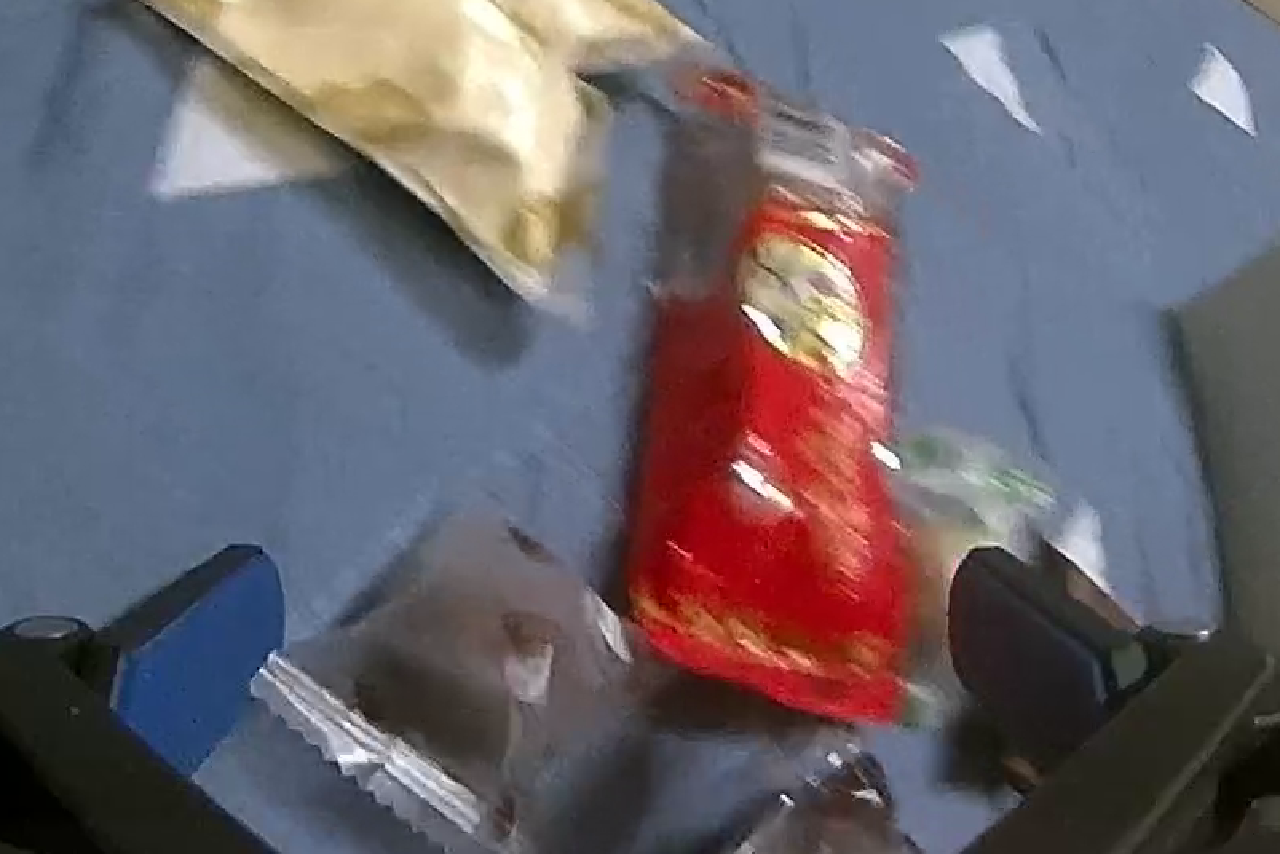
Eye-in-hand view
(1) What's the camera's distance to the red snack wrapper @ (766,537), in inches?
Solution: 7.2 inches
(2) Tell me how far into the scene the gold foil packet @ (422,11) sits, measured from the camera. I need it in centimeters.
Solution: 19.8 centimeters
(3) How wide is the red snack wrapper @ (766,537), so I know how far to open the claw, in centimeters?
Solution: 4.3 centimeters
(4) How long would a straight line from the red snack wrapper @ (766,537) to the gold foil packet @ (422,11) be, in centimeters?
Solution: 10.4 centimeters
